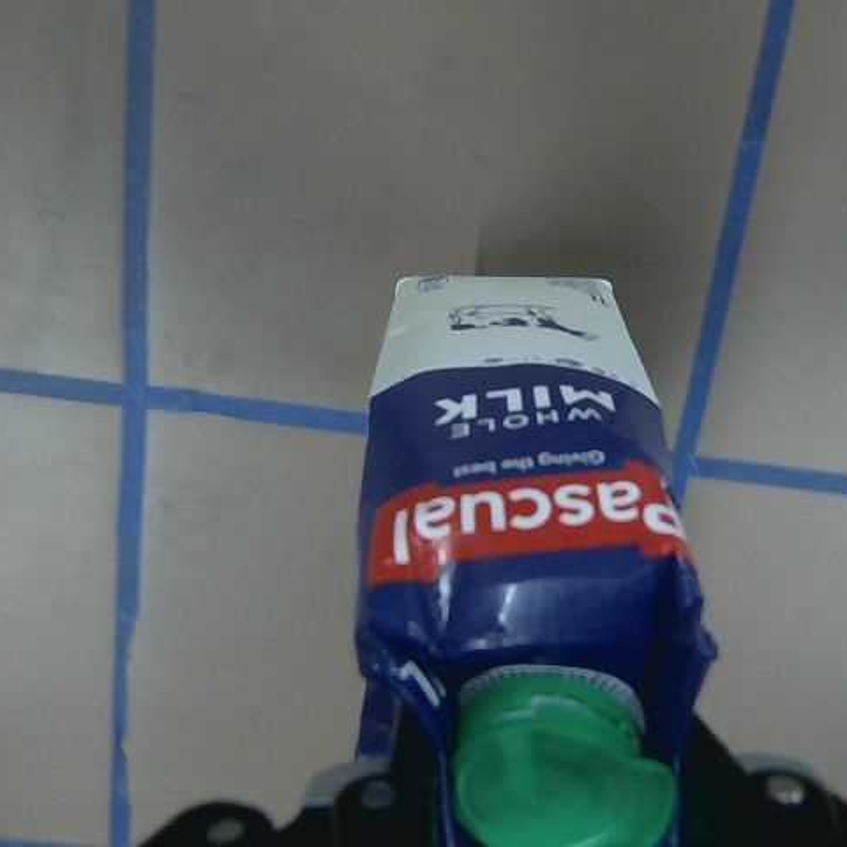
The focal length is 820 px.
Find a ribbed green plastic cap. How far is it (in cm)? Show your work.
Pixel: (551, 772)
Edges: (454, 756), (641, 756)
Span in the image = 641 - 454 = 187 px
True span ~ 2.8 cm
Distance = focal length * true span / span in the image = 820 * 2.8 / 187 = 12.3 cm
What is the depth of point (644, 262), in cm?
34.2
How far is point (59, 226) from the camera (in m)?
0.32
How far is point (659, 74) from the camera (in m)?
0.32
